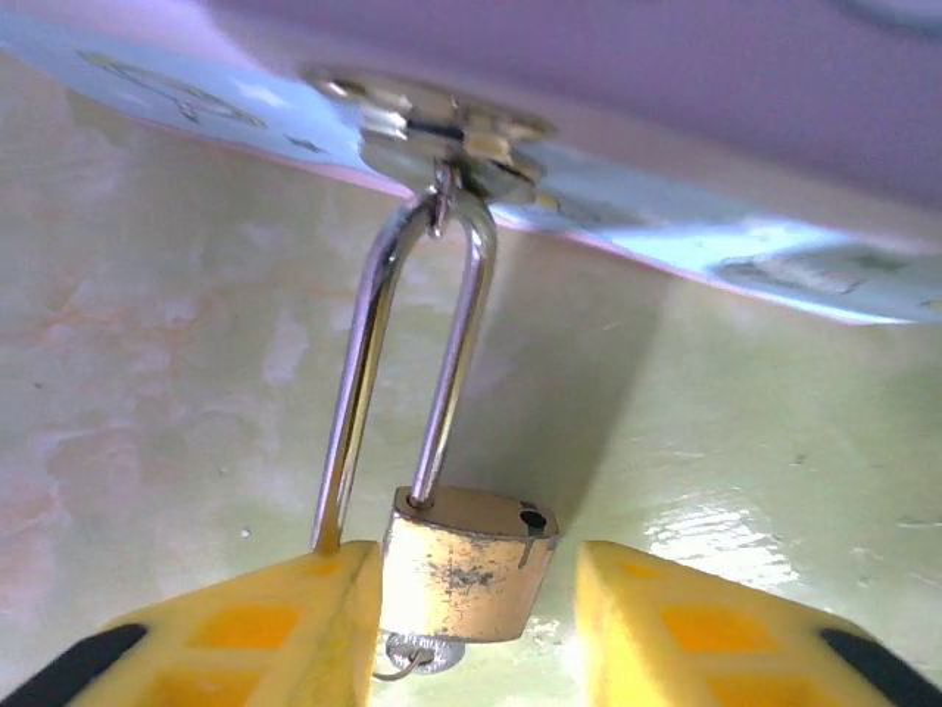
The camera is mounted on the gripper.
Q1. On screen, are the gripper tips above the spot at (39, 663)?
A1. Yes.

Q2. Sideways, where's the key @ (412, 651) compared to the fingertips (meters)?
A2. Around 0.013 meters left.

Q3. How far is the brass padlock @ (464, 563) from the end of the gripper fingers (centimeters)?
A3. Distance is 0.7 centimeters.

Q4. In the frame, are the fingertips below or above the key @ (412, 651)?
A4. The fingertips appear above the key @ (412, 651) in the frame.

